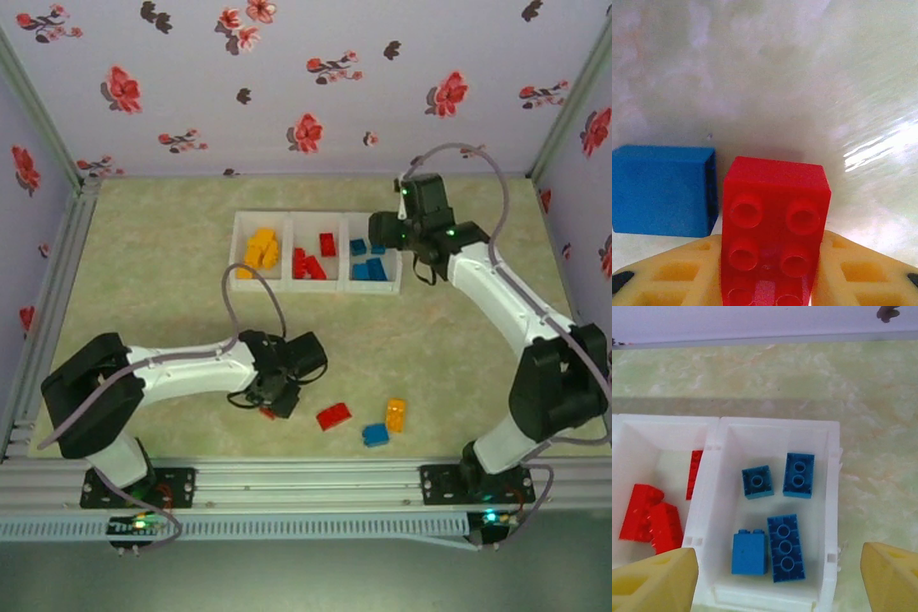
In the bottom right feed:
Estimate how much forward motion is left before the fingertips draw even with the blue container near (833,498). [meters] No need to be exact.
0.11 meters

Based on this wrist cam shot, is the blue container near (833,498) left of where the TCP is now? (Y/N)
N

